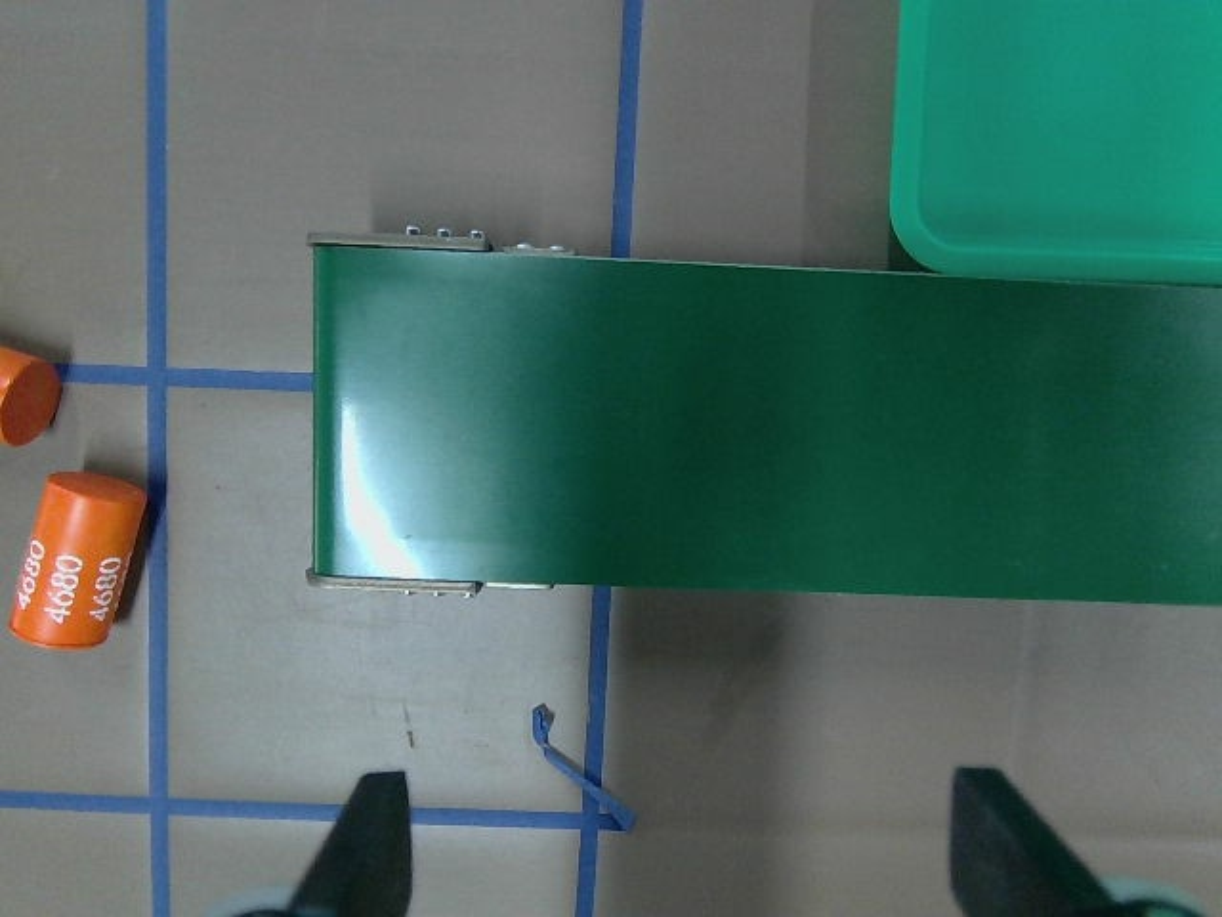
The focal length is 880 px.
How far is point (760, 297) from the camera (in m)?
0.39
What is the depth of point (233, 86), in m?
0.45
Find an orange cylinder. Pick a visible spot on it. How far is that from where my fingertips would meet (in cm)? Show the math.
Where the fingertips would meet: at (684, 779), depth ~ 16.0 cm
Orange cylinder: at (86, 524), depth ~ 43.2 cm
Forward = object depth - fingertip depth = 43.2 - 16.0 = 27.2 cm
Right of the fingertips ~ -27.3 cm
Down from the fingertips ~ -2.6 cm
Straight-line distance = sqrt(forward**2 + right**2 + down**2) = sqrt(27.2**2 + (-27.3)**2 + (-2.6)**2) = 38.6 cm
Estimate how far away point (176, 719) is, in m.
0.48
